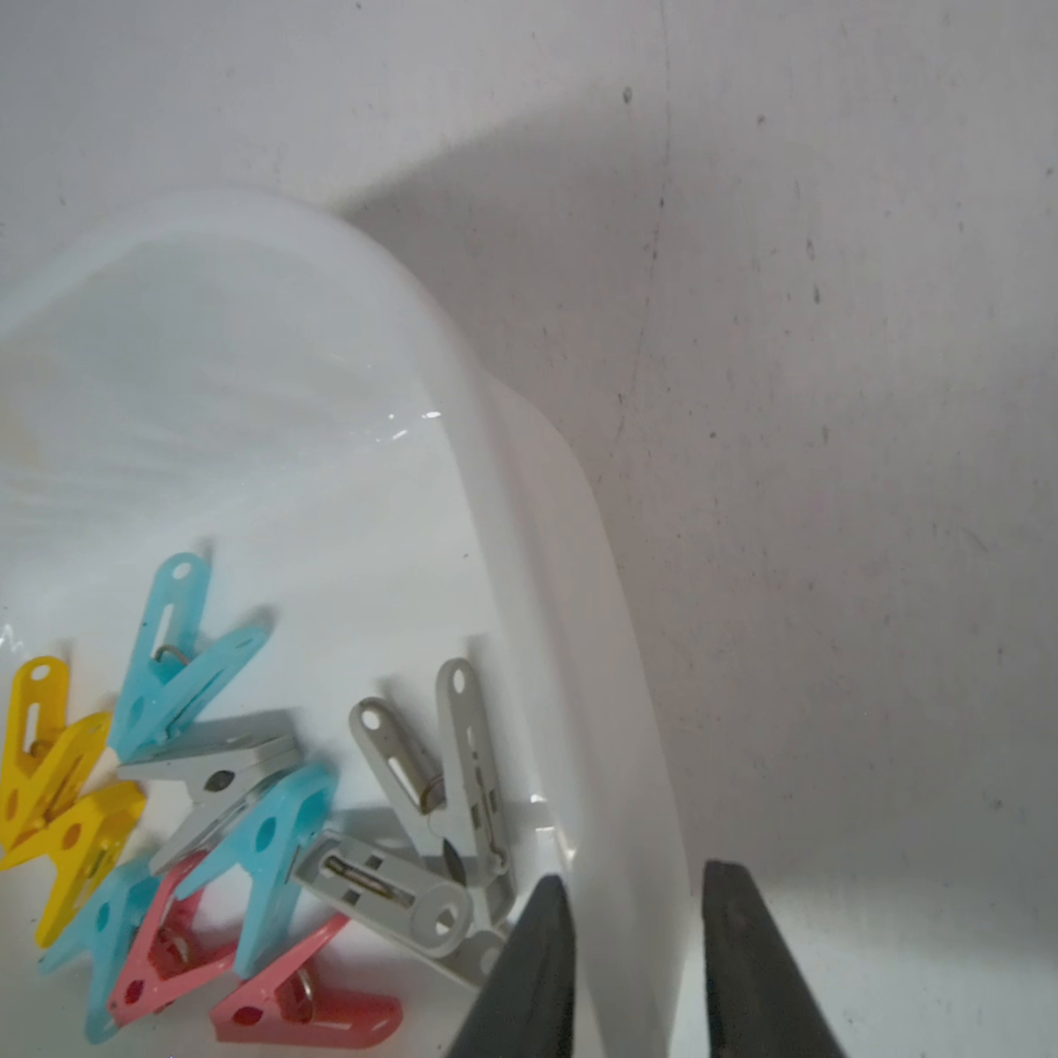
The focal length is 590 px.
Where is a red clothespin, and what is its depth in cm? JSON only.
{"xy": [167, 967], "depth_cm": 15.4}
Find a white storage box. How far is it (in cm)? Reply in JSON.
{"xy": [220, 387], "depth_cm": 13.0}
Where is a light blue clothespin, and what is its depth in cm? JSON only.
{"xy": [279, 828], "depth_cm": 14.5}
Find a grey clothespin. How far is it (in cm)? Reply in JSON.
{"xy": [227, 758], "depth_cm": 15.1}
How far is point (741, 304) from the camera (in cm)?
12.4
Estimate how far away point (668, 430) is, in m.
0.129
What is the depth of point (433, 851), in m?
0.136
